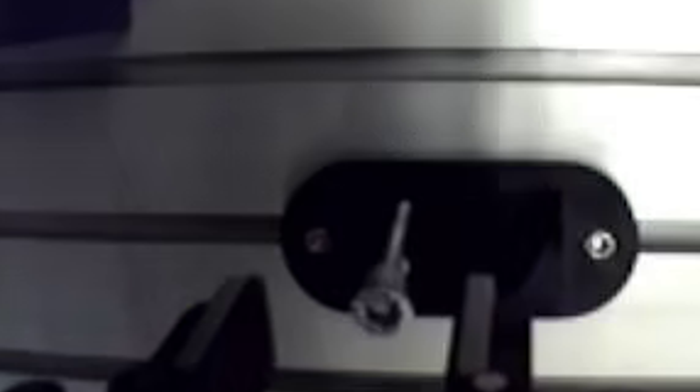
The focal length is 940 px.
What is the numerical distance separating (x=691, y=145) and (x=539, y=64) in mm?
50

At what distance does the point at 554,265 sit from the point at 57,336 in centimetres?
17.2

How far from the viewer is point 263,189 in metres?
0.286

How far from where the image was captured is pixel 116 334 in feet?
1.010

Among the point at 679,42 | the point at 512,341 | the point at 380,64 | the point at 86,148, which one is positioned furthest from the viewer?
the point at 86,148

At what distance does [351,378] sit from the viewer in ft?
0.987

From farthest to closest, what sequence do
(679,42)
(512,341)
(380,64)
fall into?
(380,64) → (679,42) → (512,341)

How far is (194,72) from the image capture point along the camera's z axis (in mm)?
289

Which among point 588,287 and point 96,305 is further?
point 96,305

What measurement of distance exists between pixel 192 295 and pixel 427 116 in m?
0.096

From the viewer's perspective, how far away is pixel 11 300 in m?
0.315

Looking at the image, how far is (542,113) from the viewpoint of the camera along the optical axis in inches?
10.40

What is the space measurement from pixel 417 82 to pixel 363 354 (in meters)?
0.086

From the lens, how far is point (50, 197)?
0.302 m

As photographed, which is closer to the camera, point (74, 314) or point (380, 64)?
point (380, 64)

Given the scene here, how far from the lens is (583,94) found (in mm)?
260

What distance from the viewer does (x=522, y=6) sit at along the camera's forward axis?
0.258m

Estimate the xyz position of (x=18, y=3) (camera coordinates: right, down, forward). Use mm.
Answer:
(-83, -47, 218)

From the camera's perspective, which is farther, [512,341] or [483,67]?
[483,67]

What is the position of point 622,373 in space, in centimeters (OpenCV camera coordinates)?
(8.3, 5.5, 27.5)

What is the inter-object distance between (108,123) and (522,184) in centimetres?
13.1

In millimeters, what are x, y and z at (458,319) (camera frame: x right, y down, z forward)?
(19, 21, 162)

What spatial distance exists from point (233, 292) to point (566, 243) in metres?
0.119
